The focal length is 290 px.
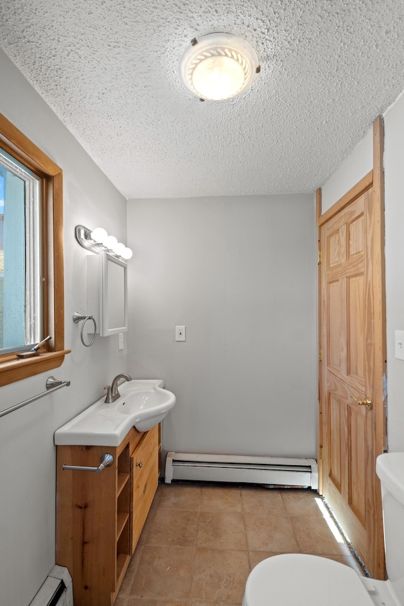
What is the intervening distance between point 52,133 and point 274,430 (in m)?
2.40

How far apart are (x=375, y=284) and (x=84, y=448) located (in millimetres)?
1589

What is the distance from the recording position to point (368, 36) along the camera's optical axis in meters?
0.99

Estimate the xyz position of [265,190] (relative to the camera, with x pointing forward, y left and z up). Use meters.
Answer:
(2.29, -0.49, 0.88)

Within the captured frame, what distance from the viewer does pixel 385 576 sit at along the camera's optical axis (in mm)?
1370

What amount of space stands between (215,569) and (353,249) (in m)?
1.90

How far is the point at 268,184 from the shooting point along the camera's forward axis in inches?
85.9

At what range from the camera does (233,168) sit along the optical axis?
6.37 feet

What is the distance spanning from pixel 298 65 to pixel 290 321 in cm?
166

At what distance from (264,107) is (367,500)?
200 centimetres

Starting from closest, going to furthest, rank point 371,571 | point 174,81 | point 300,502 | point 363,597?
point 363,597 → point 174,81 → point 371,571 → point 300,502

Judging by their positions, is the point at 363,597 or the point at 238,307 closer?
the point at 363,597

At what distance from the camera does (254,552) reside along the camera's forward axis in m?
1.65

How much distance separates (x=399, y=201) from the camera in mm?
1272

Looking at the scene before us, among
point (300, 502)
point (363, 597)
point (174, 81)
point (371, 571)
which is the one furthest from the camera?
point (300, 502)

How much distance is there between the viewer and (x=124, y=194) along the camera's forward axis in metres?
2.38

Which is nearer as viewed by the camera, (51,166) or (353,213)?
(51,166)

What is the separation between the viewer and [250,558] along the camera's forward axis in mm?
1604

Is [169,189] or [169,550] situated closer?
[169,550]

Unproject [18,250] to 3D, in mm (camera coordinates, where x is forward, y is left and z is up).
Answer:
(1225, 763, 217)

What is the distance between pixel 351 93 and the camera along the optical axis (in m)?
1.25

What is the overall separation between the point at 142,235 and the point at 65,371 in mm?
1345

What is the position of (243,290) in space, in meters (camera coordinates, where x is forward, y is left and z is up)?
(2.38, -0.34, 0.10)
